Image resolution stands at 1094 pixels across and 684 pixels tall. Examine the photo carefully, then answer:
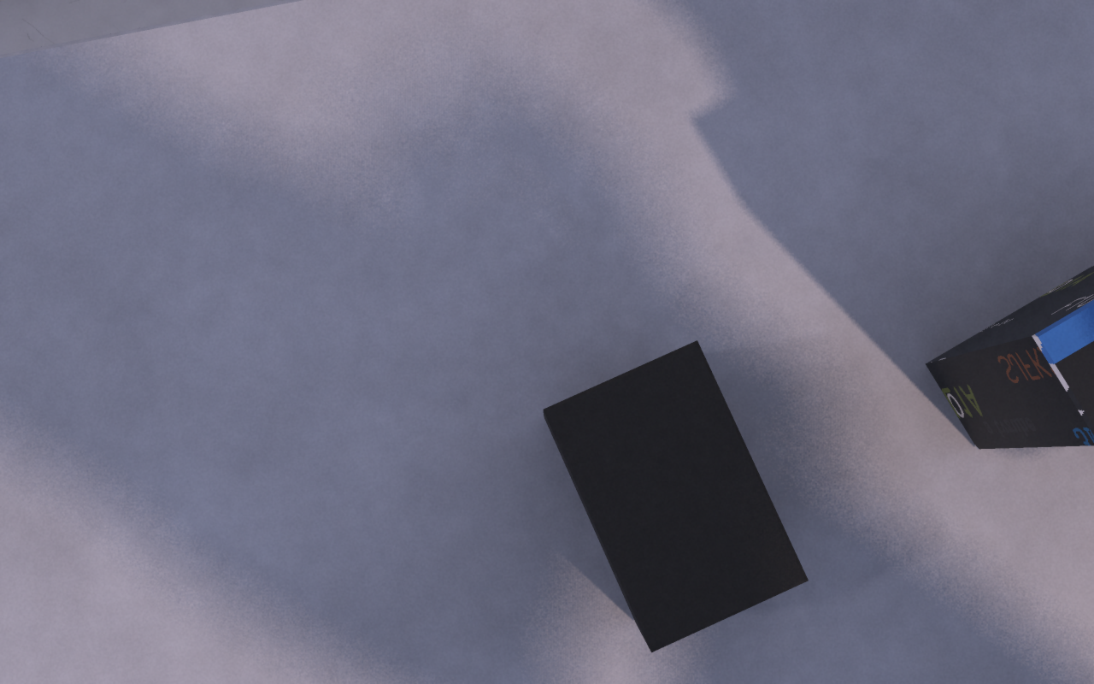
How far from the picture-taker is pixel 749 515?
0.276 metres

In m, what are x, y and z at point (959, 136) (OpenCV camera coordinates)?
(0.120, -0.060, 0.338)

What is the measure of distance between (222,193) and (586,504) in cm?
14.5

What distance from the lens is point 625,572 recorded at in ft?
0.900

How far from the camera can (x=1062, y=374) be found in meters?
0.255

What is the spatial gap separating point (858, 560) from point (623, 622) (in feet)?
0.223

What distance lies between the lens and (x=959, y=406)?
1.059ft

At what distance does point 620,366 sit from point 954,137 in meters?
0.118

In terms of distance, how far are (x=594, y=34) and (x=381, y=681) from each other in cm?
19.5

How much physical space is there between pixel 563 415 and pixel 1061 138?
6.87 inches

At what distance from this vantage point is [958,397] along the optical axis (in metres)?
0.320

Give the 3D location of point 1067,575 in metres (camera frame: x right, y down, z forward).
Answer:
(0.145, 0.065, 0.325)

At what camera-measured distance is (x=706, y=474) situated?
0.277 meters

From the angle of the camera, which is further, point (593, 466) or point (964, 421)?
point (964, 421)

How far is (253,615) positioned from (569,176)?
6.01 inches

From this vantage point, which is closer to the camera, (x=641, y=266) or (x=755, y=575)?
(x=755, y=575)

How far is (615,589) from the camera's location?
1.066ft

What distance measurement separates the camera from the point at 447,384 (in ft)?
1.085

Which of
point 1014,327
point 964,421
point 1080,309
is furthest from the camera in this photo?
point 964,421

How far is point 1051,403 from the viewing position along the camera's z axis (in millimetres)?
266

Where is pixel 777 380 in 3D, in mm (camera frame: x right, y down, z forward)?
(65, 11, 331)

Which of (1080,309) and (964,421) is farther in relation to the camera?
(964,421)

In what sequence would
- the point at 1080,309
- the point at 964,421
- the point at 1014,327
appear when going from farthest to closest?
the point at 964,421 → the point at 1014,327 → the point at 1080,309
